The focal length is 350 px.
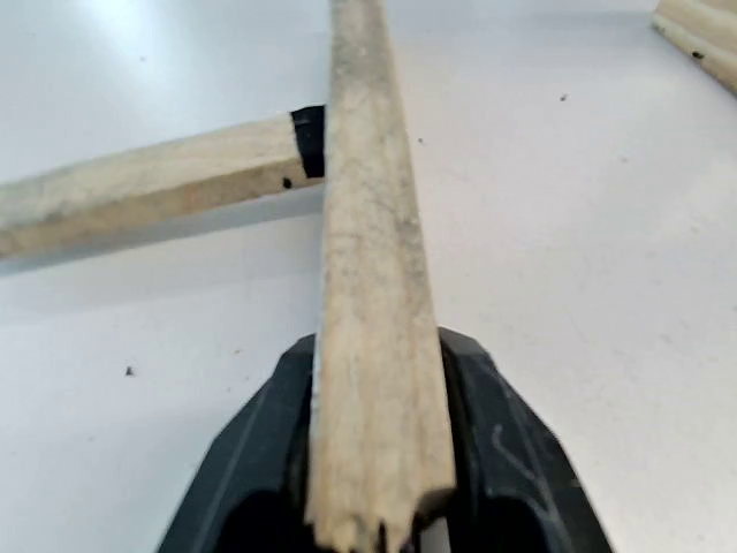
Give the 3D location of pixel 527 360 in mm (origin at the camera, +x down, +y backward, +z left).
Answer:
(15, -97, -41)

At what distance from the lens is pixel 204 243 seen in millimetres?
118

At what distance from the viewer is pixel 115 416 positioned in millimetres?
92

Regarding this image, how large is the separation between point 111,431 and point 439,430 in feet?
0.28

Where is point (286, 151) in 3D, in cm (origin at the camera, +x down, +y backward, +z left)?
(-4.8, -10.9, 2.9)

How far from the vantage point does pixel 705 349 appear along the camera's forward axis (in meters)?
0.10

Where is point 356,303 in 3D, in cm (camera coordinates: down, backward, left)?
(0.0, -7.1, 0.5)

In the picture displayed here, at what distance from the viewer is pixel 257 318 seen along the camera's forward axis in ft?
0.34

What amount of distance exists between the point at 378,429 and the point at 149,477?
0.06 m

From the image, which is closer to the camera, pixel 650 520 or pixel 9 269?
pixel 650 520

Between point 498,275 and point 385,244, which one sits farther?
point 498,275

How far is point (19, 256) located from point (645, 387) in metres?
0.19

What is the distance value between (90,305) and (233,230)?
4.8cm

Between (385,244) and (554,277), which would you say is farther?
(554,277)

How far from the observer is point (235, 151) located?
112mm

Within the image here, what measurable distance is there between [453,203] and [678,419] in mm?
90

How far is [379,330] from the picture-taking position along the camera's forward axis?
0.224 ft

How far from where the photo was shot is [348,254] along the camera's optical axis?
0.08 m

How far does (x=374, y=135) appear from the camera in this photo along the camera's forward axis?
3.78 inches

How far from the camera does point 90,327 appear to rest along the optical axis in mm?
104

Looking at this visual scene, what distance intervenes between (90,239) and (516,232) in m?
0.14
